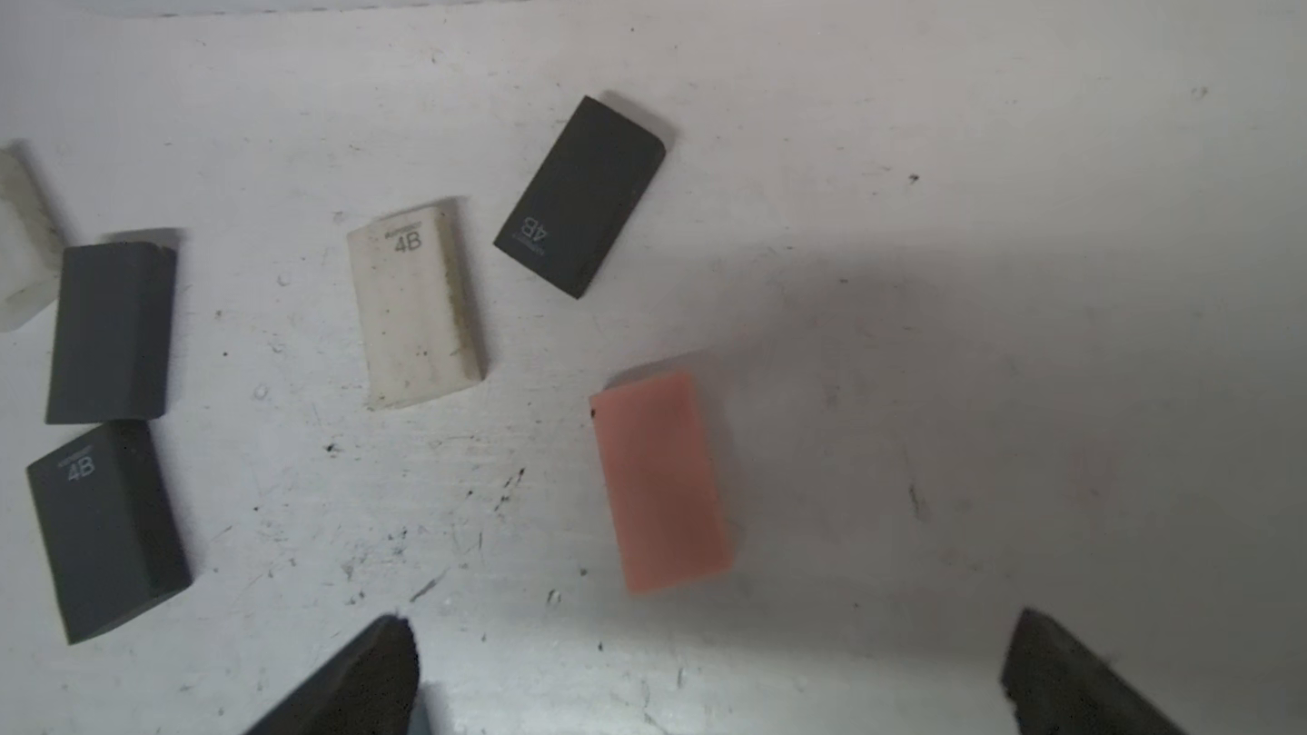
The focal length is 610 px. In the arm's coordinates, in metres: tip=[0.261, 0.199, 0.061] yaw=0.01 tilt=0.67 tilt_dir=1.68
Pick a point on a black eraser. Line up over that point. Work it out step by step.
Black eraser: at (574, 207)
Spot straight below the gripper: (728, 571)
Error right in the picture ≈ -0.039 m
Error up in the picture ≈ 0.083 m
Picture right, in the arm's axes = (cos(yaw), sin(yaw)) = (cos(0.01), sin(0.01)) = (1.000, 0.010)
Picture up, in the arm's axes = (-sin(yaw), cos(yaw)) = (-0.010, 1.000)
Move = error right × picture right + error up × picture up = -0.039 × (1.000, 0.010) + 0.083 × (-0.010, 1.000) = (-0.040, 0.083) m
New position = tip + move = (0.261, 0.199) + (-0.040, 0.083) = (0.221, 0.282) m
Length of the move = √((-0.040)² + 0.083²) = 0.092 m
Lined up before moving (within 0.02 m)? 0.092 ≥ 0.02, so no
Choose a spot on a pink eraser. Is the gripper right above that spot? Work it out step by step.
Pink eraser: at (671, 533)
Spot straight below the gripper: (728, 571)
Error right in the picture ≈ -0.013 m
Error up in the picture ≈ 0.009 m
Picture right, in the arm's axes = (cos(yaw), sin(yaw)) = (cos(0.01), sin(0.01)) = (1.000, 0.010)
Picture up, in the arm's axes = (-sin(yaw), cos(yaw)) = (-0.010, 1.000)
Move = error right × picture right + error up × picture up = -0.013 × (1.000, 0.010) + 0.009 × (-0.010, 1.000) = (-0.013, 0.009) m
New position = tip + move = (0.261, 0.199) + (-0.013, 0.009) = (0.248, 0.208) m
Length of the move = √((-0.013)² + 0.009²) = 0.016 m
Lined up (within 0.02 m)? 0.016 < 0.02, so yes
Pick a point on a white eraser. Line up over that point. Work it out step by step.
White eraser: at (417, 336)
Spot straight below the gripper: (728, 571)
Error right in the picture ≈ -0.077 m
Error up in the picture ≈ 0.053 m
Picture right, in the arm's axes = (cos(yaw), sin(yaw)) = (cos(0.01), sin(0.01)) = (1.000, 0.010)
Picture up, in the arm's axes = (-sin(yaw), cos(yaw)) = (-0.010, 1.000)
Move = error right × picture right + error up × picture up = -0.077 × (1.000, 0.010) + 0.053 × (-0.010, 1.000) = (-0.078, 0.052) m
New position = tip + move = (0.261, 0.199) + (-0.078, 0.052) = (0.183, 0.251) m
Length of the move = √((-0.078)² + 0.052²) = 0.094 m
Lined up before moving (within 0.02 m)? 0.094 ≥ 0.02, so no
